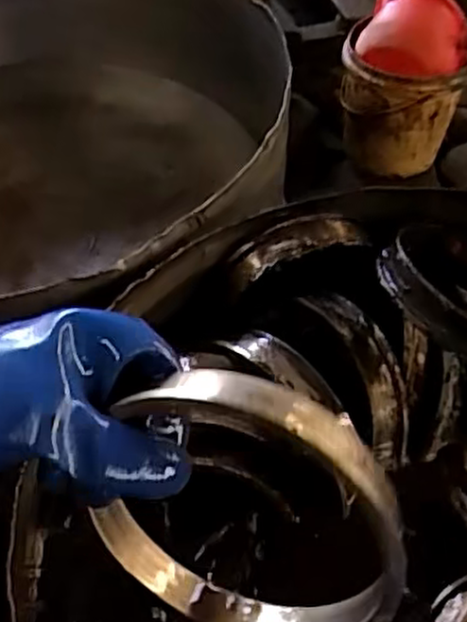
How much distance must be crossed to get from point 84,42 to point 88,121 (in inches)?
4.07

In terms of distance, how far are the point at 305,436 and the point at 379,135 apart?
2.600 ft

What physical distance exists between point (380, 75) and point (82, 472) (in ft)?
2.491

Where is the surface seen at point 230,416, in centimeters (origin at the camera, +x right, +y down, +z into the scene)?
(-0.2, 4.8, 33.5)

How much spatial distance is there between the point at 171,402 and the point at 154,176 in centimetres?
65.2

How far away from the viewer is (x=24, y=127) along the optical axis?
1.004 m

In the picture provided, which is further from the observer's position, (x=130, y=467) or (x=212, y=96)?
(x=212, y=96)

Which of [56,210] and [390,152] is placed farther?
[390,152]

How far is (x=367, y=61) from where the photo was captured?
973mm

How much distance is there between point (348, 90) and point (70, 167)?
39.4cm

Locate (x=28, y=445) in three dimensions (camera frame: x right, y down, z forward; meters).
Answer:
(-0.097, 0.064, 0.347)

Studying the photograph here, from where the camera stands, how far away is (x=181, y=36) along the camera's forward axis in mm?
944

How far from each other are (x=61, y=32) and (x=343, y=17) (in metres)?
0.452

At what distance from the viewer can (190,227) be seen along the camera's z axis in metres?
0.608

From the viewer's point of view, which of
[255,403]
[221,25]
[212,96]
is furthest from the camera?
[212,96]

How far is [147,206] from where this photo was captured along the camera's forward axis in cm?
93.8

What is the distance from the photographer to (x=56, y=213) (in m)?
0.944

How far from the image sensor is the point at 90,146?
0.991 meters

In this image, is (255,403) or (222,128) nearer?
(255,403)

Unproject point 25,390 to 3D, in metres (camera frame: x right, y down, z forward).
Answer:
(-0.102, 0.039, 0.356)

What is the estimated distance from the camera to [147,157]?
38.27 inches

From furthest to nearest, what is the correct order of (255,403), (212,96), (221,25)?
(212,96), (221,25), (255,403)

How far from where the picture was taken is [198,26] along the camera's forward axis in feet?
3.018
